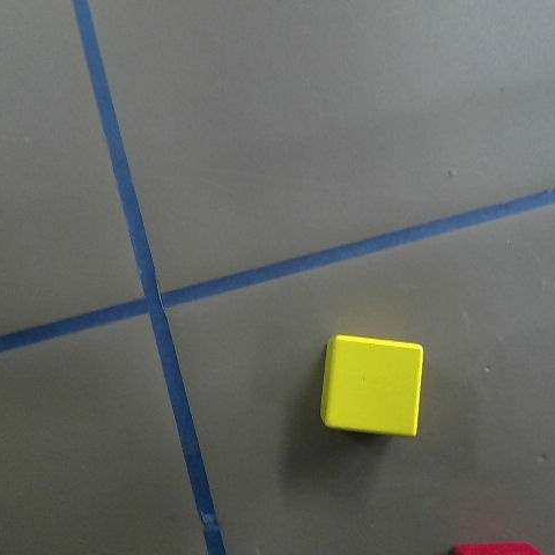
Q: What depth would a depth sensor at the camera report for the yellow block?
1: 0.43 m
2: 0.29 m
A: 2
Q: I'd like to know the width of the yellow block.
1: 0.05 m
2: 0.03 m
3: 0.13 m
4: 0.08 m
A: 1
